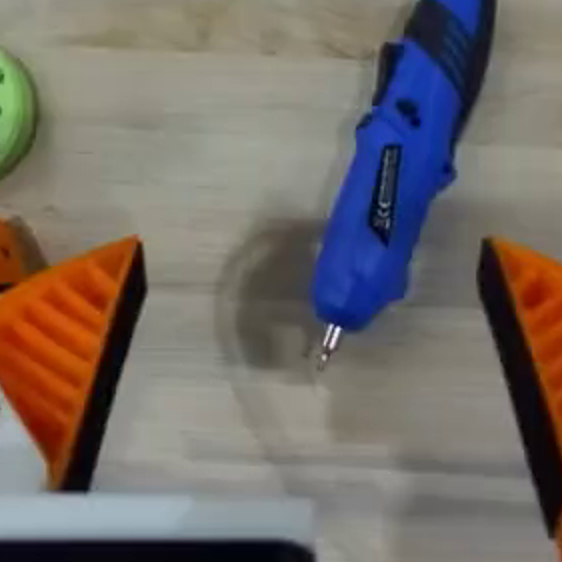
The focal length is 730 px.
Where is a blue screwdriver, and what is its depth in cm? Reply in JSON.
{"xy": [433, 67], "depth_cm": 37.5}
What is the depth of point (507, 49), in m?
0.41
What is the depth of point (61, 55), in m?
0.42
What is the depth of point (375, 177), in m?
0.37
